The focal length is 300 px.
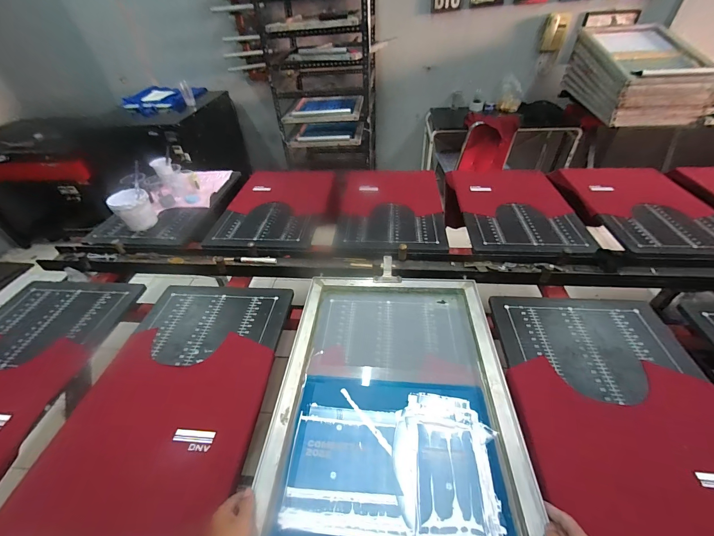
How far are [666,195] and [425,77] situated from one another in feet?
5.118

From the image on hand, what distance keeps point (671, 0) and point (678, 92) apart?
2.230 feet

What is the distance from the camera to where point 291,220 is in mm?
1173

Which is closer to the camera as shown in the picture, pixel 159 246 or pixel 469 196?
pixel 159 246

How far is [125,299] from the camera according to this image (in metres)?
0.890

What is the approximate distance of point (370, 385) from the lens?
652mm

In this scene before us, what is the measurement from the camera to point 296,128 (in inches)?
81.13

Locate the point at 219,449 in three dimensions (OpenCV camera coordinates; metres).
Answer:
(-0.268, 0.353, 0.589)

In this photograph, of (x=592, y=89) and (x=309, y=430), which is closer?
(x=309, y=430)

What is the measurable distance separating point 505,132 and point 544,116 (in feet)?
1.598

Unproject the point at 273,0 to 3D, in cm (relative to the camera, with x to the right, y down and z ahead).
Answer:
(-47.5, -152.0, 172.0)

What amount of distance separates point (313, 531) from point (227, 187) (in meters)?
1.281

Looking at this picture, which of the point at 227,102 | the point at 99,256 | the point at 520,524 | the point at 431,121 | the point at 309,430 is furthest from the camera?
the point at 431,121

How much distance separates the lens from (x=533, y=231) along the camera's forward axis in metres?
1.012

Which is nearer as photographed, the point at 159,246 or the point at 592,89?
the point at 159,246

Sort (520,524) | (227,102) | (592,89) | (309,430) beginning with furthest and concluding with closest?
(227,102) > (592,89) > (309,430) > (520,524)

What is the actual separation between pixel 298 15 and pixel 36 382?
215.8 centimetres

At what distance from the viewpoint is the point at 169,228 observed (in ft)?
3.823

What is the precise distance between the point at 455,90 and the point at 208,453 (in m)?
2.407

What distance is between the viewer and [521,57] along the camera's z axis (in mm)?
1905

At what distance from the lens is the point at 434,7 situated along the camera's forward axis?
1.822m

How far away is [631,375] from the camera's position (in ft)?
2.110

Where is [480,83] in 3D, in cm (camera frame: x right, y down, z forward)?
(83.4, -124.4, 204.6)
